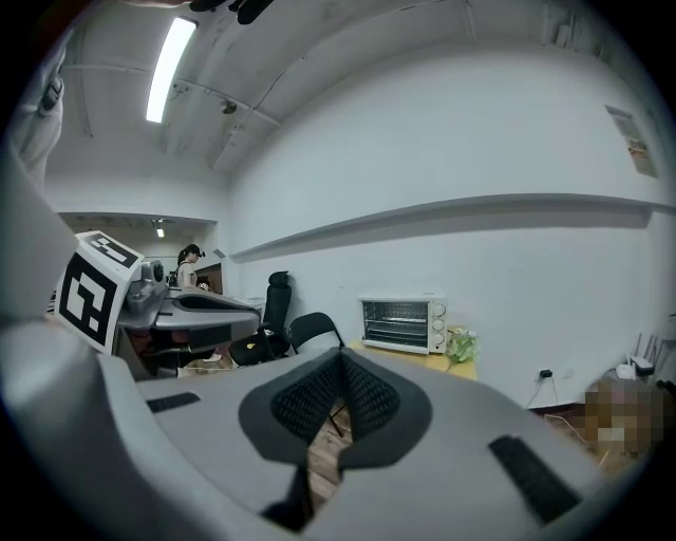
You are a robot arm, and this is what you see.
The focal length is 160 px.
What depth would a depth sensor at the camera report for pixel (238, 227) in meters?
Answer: 2.29
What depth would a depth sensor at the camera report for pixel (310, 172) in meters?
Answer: 1.34
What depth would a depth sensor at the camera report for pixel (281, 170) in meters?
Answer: 1.60
